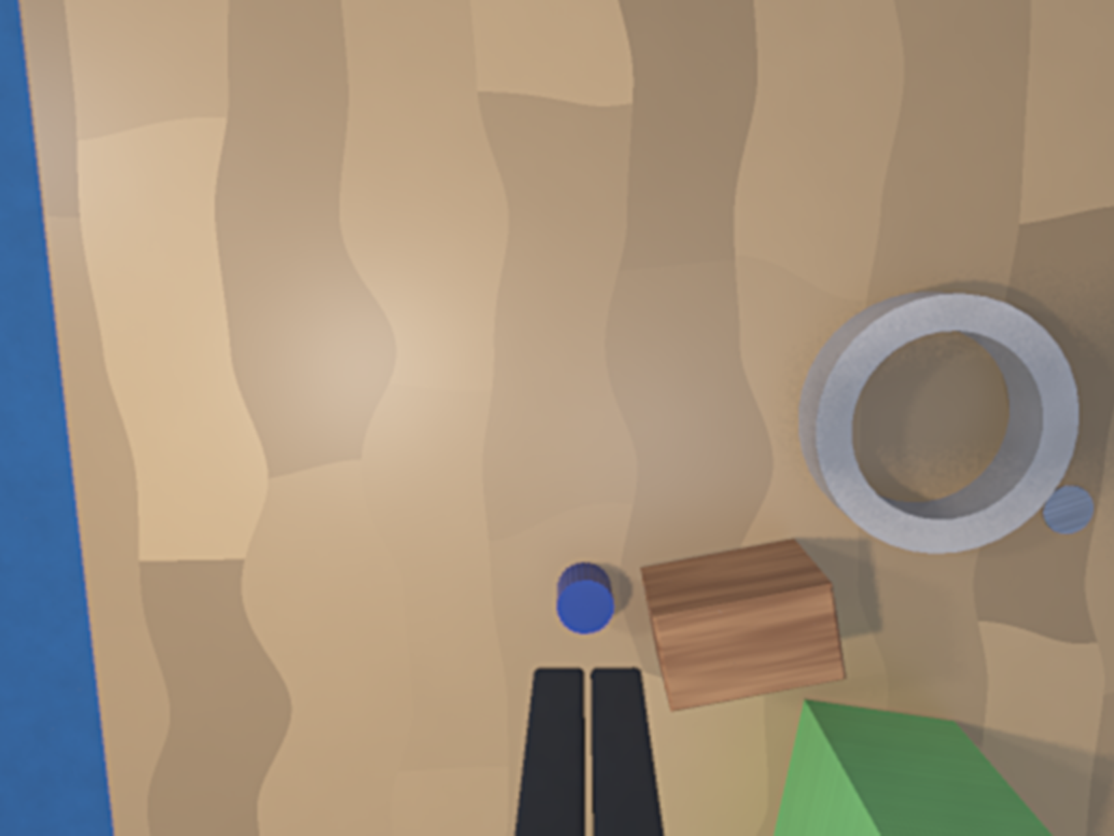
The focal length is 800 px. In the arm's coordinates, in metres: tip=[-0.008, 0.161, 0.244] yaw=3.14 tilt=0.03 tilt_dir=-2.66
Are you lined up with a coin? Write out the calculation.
Coin: at (1068, 510)
Spot straight below the gripper: (573, 464)
Gap right in the image ~ 0.212 m
Gap up in the image ~ -0.024 m
Image right, in the arm's axes = (cos(yaw), sin(yaw)) = (cos(3.14), sin(3.14)) = (-1.000, 0.002)
Image up, in the arm's axes = (-sin(yaw), cos(yaw)) = (-0.002, -1.000)
Move = gap right * image right + gap up * image up = 0.212 * (-1.000, 0.002) + (-0.024) * (-0.002, -1.000) = (-0.212, 0.024) m
Target = tip + move = (-0.008, 0.161) + (-0.212, 0.024) = (-0.220, 0.185) m
Length of the move = sqrt((-0.212)**2 + 0.024**2) = 0.213 m
Lined up (within 0.02 m)? 0.213 >= 0.02, so no
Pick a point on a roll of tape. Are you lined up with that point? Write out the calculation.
Roll of tape: at (1019, 452)
Spot straight below the gripper: (573, 464)
Gap right in the image ~ 0.182 m
Gap up in the image ~ 0.005 m
Image right, in the arm's axes = (cos(yaw), sin(yaw)) = (cos(3.14), sin(3.14)) = (-1.000, 0.002)
Image up, in the arm's axes = (-sin(yaw), cos(yaw)) = (-0.002, -1.000)
Move = gap right * image right + gap up * image up = 0.182 * (-1.000, 0.002) + 0.005 * (-0.002, -1.000) = (-0.182, -0.005) m
Target = tip + move = (-0.008, 0.161) + (-0.182, -0.005) = (-0.190, 0.156) m
Length of the move = sqrt((-0.182)**2 + (-0.005)**2) = 0.182 m
Lined up (within 0.02 m)? 0.182 >= 0.02, so no
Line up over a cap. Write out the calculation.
Cap: at (584, 598)
Spot straight below the gripper: (573, 464)
Gap right in the image ~ 0.003 m
Gap up in the image ~ -0.051 m
Image right, in the arm's axes = (cos(yaw), sin(yaw)) = (cos(3.14), sin(3.14)) = (-1.000, 0.002)
Image up, in the arm's axes = (-sin(yaw), cos(yaw)) = (-0.002, -1.000)
Move = gap right * image right + gap up * image up = 0.003 * (-1.000, 0.002) + (-0.051) * (-0.002, -1.000) = (-0.003, 0.051) m
Target = tip + move = (-0.008, 0.161) + (-0.003, 0.051) = (-0.011, 0.212) m
Length of the move = sqrt((-0.003)**2 + 0.051**2) = 0.051 m
Lined up already (within 0.02 m)? 0.051 >= 0.02, so no
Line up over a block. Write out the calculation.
Block: at (743, 624)
Spot straight below the gripper: (573, 464)
Gap right in the image ~ 0.061 m
Gap up in the image ~ -0.049 m
Image right, in the arm's axes = (cos(yaw), sin(yaw)) = (cos(3.14), sin(3.14)) = (-1.000, 0.002)
Image up, in the arm's axes = (-sin(yaw), cos(yaw)) = (-0.002, -1.000)
Move = gap right * image right + gap up * image up = 0.061 * (-1.000, 0.002) + (-0.049) * (-0.002, -1.000) = (-0.061, 0.049) m
Target = tip + move = (-0.008, 0.161) + (-0.061, 0.049) = (-0.069, 0.210) m
Length of the move = sqrt((-0.061)**2 + 0.049**2) = 0.078 m
Lined up already (within 0.02 m)? 0.078 >= 0.02, so no
